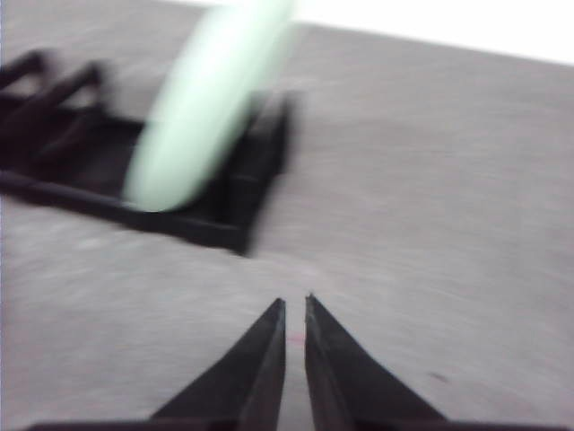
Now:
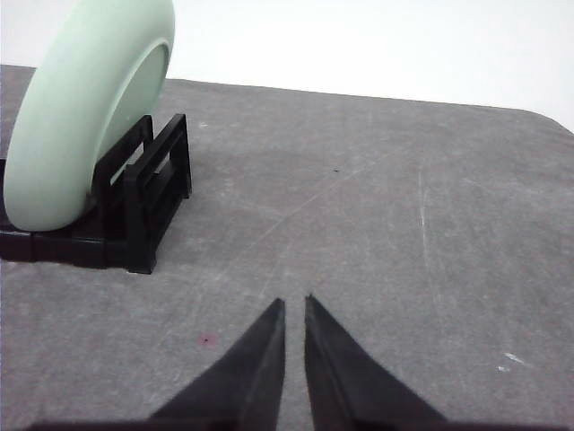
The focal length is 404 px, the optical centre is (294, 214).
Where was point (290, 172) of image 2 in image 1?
[388, 151]
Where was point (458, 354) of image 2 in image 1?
[554, 396]
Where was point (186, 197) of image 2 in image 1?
[284, 172]
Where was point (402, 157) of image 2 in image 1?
[515, 141]
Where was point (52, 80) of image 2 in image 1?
[185, 93]
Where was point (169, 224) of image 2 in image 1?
[266, 203]
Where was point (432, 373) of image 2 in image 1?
[524, 413]
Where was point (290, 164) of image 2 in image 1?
[388, 141]
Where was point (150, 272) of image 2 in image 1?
[247, 256]
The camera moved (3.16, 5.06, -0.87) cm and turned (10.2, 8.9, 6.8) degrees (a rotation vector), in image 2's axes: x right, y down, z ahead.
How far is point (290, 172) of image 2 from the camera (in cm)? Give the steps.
Match in image 1: (388, 151)
Lens distortion: small
With the camera's turn undone = (388, 151) rotated by (-10.2, -8.9, -6.8) degrees = (319, 217)
Shift in y = 217 - 172 = 45 px
Pixels from centre = 217 - 214 = 3 px
Depth = (focal length * move down - pixels from centre * move ahead) / shift = (404 * 5.06 - 3 * (-0.87)) / 45 = (2044.24 - (-2.61)) / 45 = 2046.85 / 45 = 45.5 cm
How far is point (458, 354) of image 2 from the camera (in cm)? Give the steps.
Match in image 1: (554, 396)
Lens distortion: small
With the camera's turn undone = (554, 396) rotated by (-10.2, -8.9, -6.8) degrees = (515, 439)
Shift in y = 439 - 354 = 85 px
Pixels from centre = 439 - 214 = 225 px
Depth = (focal length * move down - pixels from centre * move ahead) / shift = (404 * 5.06 - 225 * (-0.87)) / 85 = (2044.24 - (-195.75)) / 85 = 2239.99 / 85 = 26.4 cm
